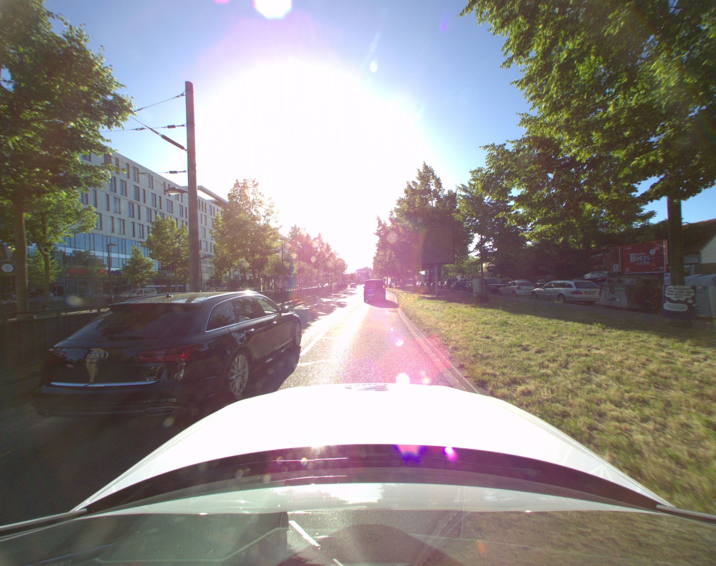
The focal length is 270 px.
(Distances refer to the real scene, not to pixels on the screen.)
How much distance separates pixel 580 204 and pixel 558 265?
36474 millimetres

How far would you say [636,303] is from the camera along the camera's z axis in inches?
435

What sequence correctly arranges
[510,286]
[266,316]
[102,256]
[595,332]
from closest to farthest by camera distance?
[266,316] → [595,332] → [510,286] → [102,256]

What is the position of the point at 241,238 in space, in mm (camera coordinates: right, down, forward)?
(-6375, -2232, 14091)

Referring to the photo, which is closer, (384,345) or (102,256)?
(384,345)

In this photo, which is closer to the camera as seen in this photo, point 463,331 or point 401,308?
point 463,331

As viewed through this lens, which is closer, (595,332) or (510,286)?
(595,332)

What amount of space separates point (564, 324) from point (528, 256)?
98.5ft

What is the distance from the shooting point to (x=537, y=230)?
25.5 feet

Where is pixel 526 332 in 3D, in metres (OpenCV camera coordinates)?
(4.09, 1.27, 6.70)

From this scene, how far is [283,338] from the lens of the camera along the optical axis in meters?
5.48

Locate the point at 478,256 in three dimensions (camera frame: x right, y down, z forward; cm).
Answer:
(722, -155, 1671)

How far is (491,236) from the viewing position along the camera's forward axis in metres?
14.5

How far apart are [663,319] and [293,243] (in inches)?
869

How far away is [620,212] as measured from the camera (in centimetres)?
677

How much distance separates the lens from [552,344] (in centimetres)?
544

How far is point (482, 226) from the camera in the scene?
14100 mm

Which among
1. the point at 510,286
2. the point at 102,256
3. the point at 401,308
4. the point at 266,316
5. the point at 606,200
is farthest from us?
the point at 102,256

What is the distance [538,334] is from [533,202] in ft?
11.8

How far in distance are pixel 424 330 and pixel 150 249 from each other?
25.6 meters

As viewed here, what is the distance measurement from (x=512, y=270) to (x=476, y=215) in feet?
125

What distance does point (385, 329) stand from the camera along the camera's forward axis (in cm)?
897

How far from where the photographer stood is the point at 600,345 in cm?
526
